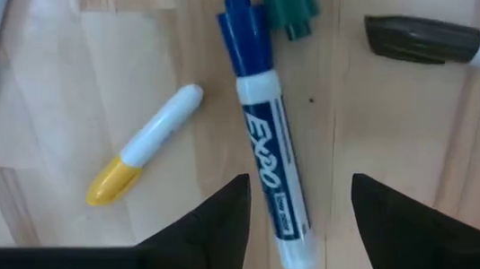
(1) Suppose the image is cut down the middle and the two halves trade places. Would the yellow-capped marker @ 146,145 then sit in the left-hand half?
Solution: no
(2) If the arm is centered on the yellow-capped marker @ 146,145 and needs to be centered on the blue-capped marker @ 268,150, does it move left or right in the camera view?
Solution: right
